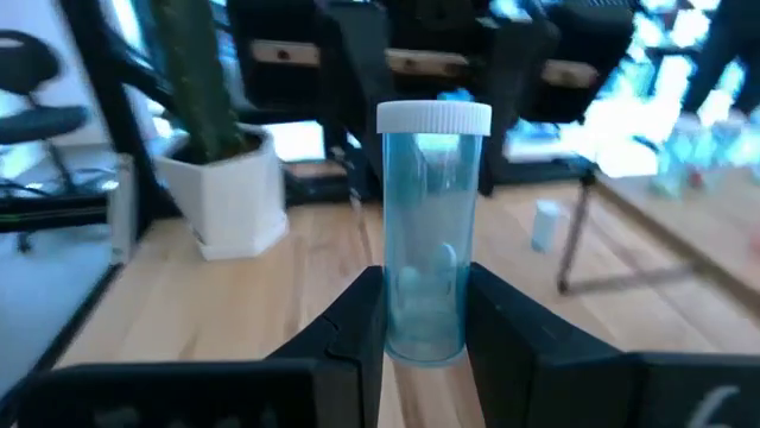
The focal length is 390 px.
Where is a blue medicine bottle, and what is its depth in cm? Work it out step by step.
Location: (429, 238)
Opposite edges: (434, 100), (434, 367)
Apparent size = 367 - 100 = 267 px
True size ≈ 6.3 cm
Distance from the camera = focal length * true size / apparent size = 390 * 6.3 / 267 = 9.2 cm
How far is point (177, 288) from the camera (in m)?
0.45
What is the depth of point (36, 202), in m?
0.59
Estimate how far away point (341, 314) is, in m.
0.07
